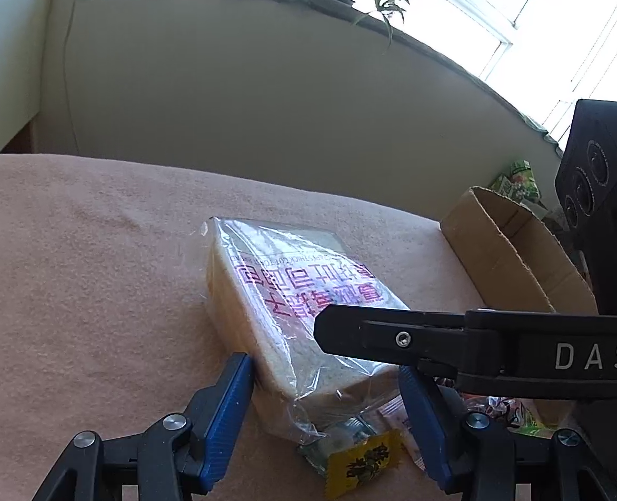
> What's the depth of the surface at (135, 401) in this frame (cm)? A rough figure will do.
12
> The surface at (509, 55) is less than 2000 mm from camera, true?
Yes.
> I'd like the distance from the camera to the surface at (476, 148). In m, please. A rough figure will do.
0.76
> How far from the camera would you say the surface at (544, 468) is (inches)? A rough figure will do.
2
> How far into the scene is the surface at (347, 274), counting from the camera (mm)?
155
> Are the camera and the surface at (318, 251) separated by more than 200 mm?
No.
